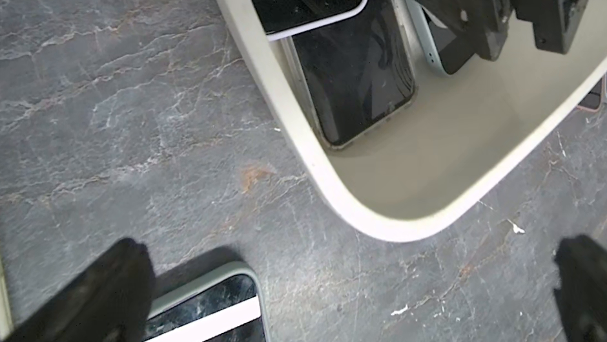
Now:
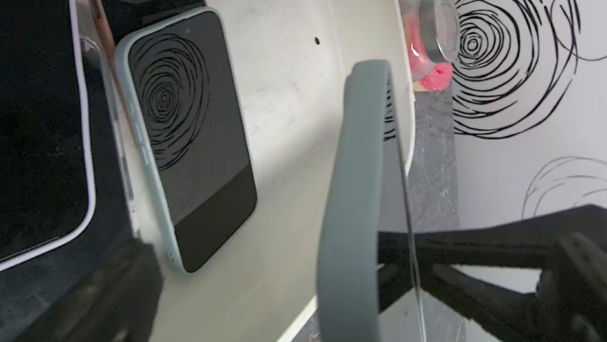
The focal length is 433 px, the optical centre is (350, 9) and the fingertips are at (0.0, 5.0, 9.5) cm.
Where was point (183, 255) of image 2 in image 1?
[440, 56]
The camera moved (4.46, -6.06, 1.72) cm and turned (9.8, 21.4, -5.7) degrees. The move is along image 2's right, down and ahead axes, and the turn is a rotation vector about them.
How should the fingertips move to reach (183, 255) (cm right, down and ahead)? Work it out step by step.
Match in image 1: (440, 56)
Lens distortion: small, but non-square pixels can throw off triangulation
Estimated depth ≈ 25.1 cm
Right of the camera ≈ -9.7 cm
Down from the camera ≈ 13.3 cm
Offset = (right, down, depth) − fingertips = (-9.7, 13.3, 25.1) − (0.0, 5.0, 9.5) = (-9.7, 8.3, 15.6) cm
Between the fingers? no
